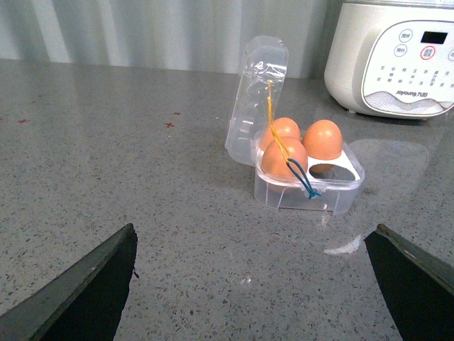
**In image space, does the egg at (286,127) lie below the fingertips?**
no

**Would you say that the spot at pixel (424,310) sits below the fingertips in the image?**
yes

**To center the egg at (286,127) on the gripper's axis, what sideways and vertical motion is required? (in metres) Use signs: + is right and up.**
(+0.052, -0.032)

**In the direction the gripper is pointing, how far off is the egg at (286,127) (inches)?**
7.6

